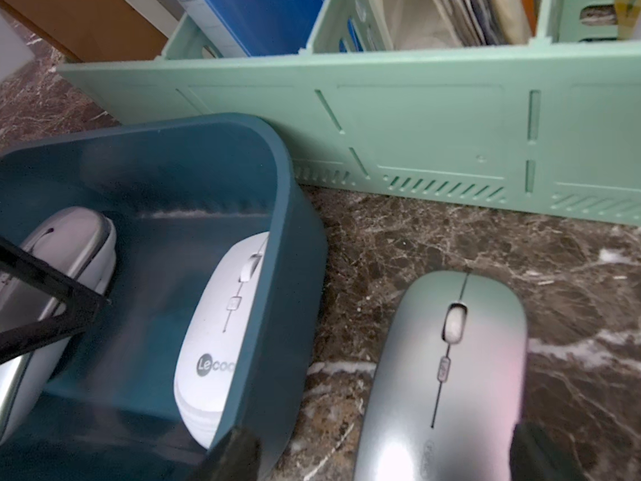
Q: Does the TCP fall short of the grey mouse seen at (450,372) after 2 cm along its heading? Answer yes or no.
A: yes
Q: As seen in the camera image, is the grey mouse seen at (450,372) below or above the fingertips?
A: above
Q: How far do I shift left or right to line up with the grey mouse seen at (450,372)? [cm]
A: 2.6 to the right
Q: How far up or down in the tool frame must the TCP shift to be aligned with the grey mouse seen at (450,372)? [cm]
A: 2.0 down
